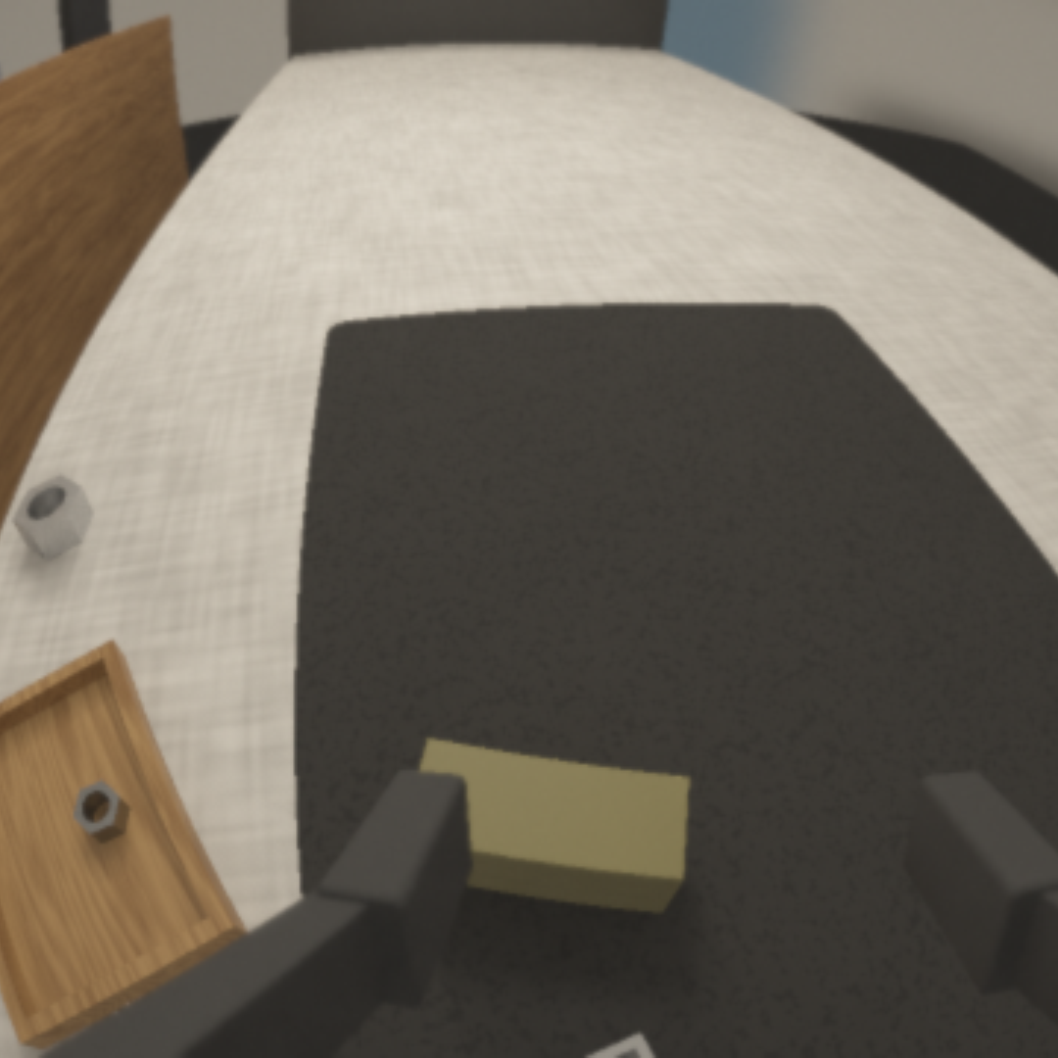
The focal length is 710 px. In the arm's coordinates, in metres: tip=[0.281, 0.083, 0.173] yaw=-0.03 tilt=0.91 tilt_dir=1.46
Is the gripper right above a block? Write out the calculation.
Block: pixel (568, 827)
Going straight down, the gripper lands at: (621, 959)
Error right in the picture ≈ -0.017 m
Error up in the picture ≈ 0.027 m
Picture right, in the arm's axes = (cos(yaw), sin(yaw)) = (cos(-0.03), sin(-0.03)) = (1.000, -0.030)
Picture up, in the arm's axes = (-sin(yaw), cos(yaw)) = (0.030, 1.000)
Move = error right × picture right + error up × picture up = -0.017 × (1.000, -0.030) + 0.027 × (0.030, 1.000) = (-0.016, 0.028) m
New position = tip + move = (0.281, 0.083) + (-0.016, 0.028) = (0.265, 0.111) m
Length of the move = √((-0.016)² + 0.028²) = 0.032 m
Lined up (within 0.02 m)? 0.032 ≥ 0.02, so no
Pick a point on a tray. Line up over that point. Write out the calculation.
Tray: pixel (63, 874)
Going straight down, the gripper lands at: (621, 959)
Error right in the picture ≈ -0.171 m
Error up in the picture ≈ -0.008 m (measured in the arm's xy plane; from this camera angle, the point appears above the landing spot)
Picture right, in the arm's axes = (cos(yaw), sin(yaw)) = (cos(-0.03), sin(-0.03)) = (1.000, -0.030)
Picture up, in the arm's axes = (-sin(yaw), cos(yaw)) = (0.030, 1.000)
Move = error right × picture right + error up × picture up = -0.171 × (1.000, -0.030) + (-0.008) × (0.030, 1.000) = (-0.171, -0.003) m
New position = tip + move = (0.281, 0.083) + (-0.171, -0.003) = (0.110, 0.080) m
Length of the move = √((-0.171)² + (-0.003)²) = 0.171 m
Lined up to begin with (within 0.02 m)? 0.171 ≥ 0.02, so no
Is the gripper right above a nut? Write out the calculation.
Nut: pixel (95, 803)
Going straight down, the gripper lands at: (621, 959)
Error right in the picture ≈ -0.166 m
Error up in the picture ≈ 0.018 m
Picture right, in the arm's axes = (cos(yaw), sin(yaw)) = (cos(-0.03), sin(-0.03)) = (1.000, -0.030)
Picture up, in the arm's axes = (-sin(yaw), cos(yaw)) = (0.030, 1.000)
Move = error right × picture right + error up × picture up = -0.166 × (1.000, -0.030) + 0.018 × (0.030, 1.000) = (-0.165, 0.023) m
New position = tip + move = (0.281, 0.083) + (-0.165, 0.023) = (0.116, 0.106) m
Length of the move = √((-0.165)² + 0.023²) = 0.167 m
Lined up (within 0.02 m)? 0.167 ≥ 0.02, so no
